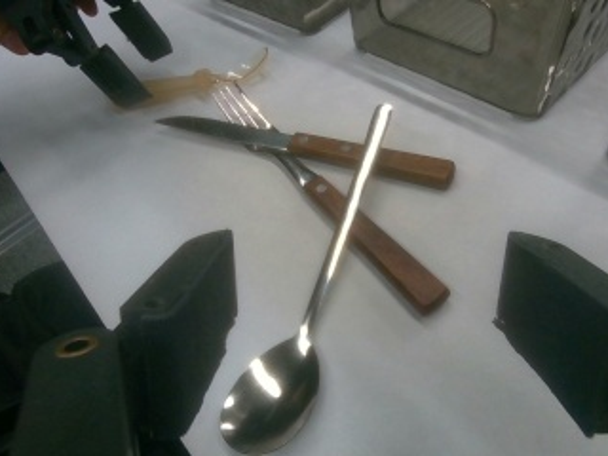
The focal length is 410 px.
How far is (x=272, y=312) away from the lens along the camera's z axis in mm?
198

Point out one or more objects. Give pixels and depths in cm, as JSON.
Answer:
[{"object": "metal spoon", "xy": [327, 276], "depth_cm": 19.5}, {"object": "wooden-handled fork", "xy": [360, 228], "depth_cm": 20.3}]

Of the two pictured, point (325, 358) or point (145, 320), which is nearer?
point (145, 320)

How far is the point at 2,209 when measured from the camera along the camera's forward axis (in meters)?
1.289

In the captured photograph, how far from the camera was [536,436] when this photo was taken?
14.5 centimetres

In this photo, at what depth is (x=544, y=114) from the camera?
0.767 ft

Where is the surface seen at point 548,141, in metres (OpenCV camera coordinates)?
(0.137, -0.048, 0.222)

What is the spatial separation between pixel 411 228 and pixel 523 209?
0.186 ft

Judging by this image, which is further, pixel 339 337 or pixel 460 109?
pixel 460 109

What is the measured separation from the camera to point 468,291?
0.597 feet

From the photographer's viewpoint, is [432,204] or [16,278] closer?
[432,204]

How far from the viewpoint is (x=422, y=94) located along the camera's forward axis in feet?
0.876

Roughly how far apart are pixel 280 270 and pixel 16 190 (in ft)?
4.675

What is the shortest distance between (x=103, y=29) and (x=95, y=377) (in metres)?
0.452

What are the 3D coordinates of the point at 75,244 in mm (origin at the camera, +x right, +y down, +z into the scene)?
(-136, 10, 253)

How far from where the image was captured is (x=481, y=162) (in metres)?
0.224

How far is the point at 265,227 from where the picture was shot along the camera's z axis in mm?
229

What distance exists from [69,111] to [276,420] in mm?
307
